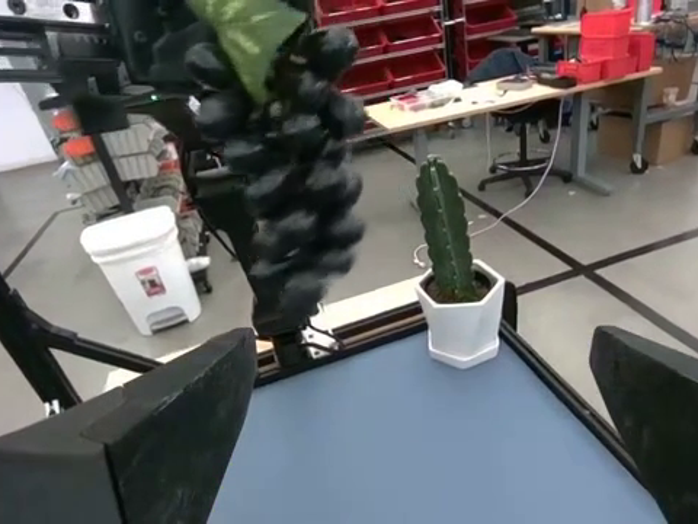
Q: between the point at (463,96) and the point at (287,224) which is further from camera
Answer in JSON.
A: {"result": "point at (463,96)"}
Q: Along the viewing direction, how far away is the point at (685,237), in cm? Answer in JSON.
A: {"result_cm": 252}
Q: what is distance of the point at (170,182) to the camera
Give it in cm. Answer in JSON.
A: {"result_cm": 310}
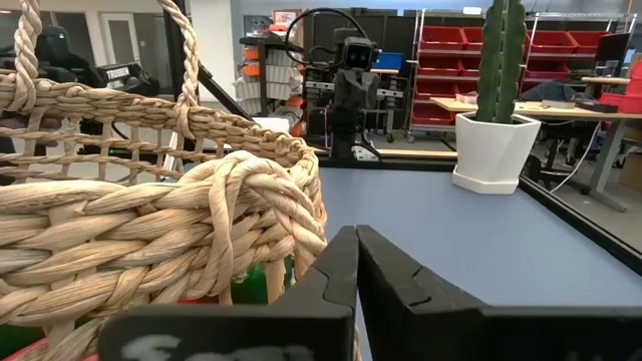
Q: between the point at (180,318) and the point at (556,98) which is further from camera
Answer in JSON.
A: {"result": "point at (556,98)"}
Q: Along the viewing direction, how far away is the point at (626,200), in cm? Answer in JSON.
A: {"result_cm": 282}
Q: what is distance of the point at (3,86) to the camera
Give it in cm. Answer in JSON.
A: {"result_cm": 22}
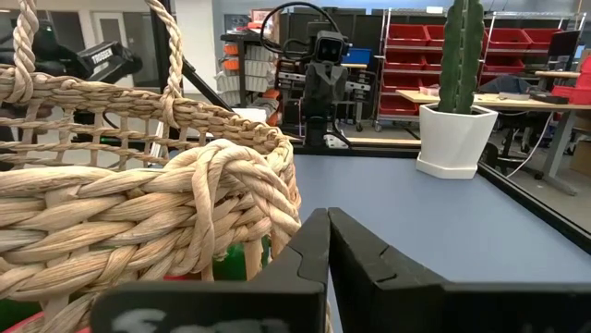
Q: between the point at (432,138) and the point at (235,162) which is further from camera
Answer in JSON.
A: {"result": "point at (432,138)"}
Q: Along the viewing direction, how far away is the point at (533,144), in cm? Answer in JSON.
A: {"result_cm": 334}
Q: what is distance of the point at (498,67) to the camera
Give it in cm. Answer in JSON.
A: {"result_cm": 457}
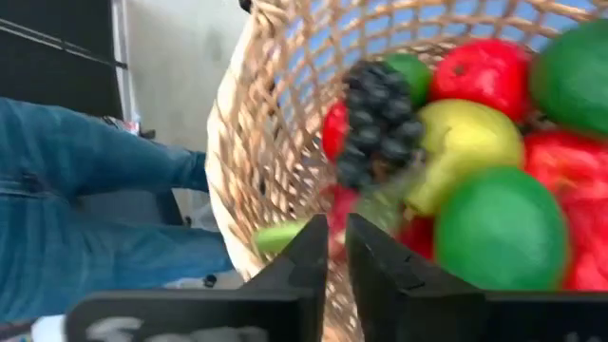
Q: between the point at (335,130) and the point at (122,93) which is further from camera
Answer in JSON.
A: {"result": "point at (122,93)"}
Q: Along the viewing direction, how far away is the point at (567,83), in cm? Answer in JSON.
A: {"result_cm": 19}
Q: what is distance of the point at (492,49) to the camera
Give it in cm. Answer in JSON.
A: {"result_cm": 24}
